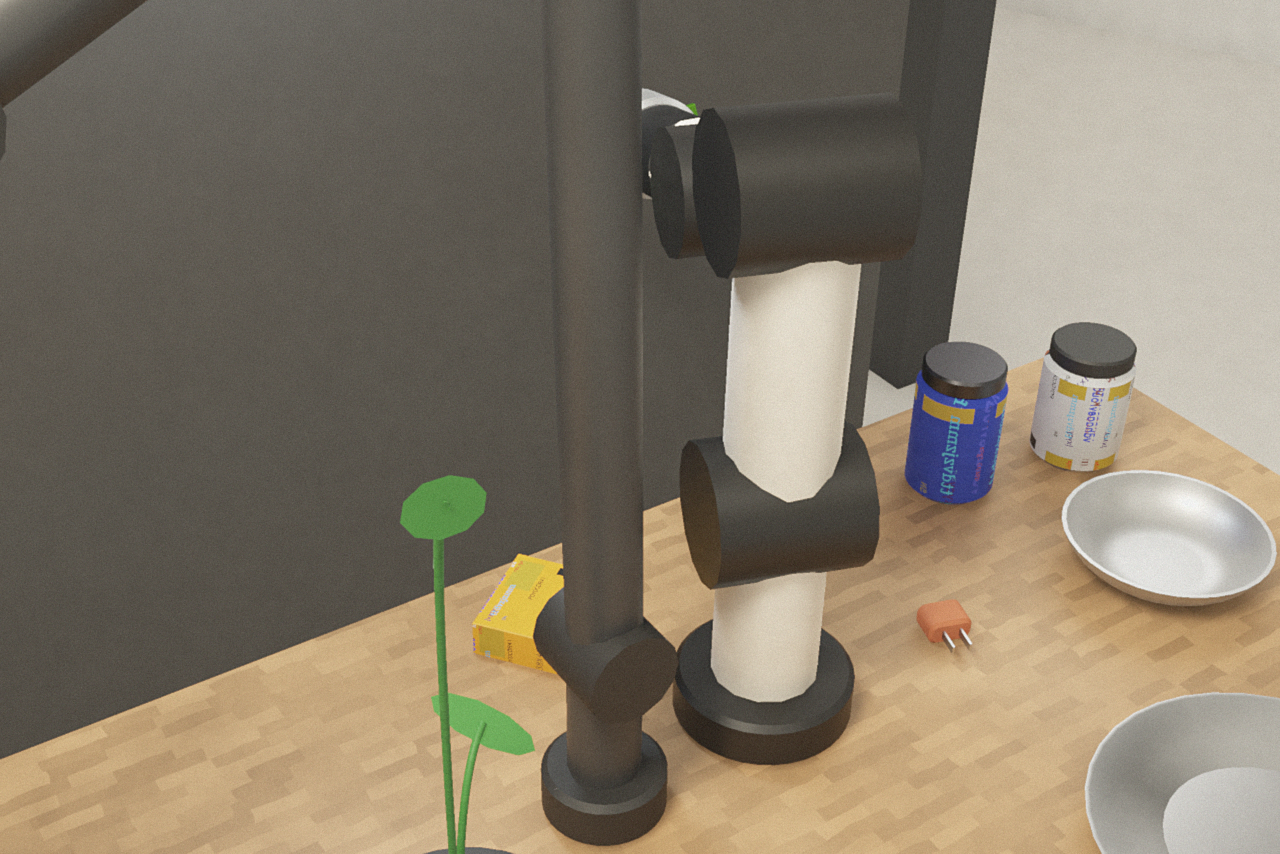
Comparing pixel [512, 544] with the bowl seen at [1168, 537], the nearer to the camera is the bowl seen at [1168, 537].
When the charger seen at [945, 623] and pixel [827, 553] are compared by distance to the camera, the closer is pixel [827, 553].
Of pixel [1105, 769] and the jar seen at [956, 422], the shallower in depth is pixel [1105, 769].
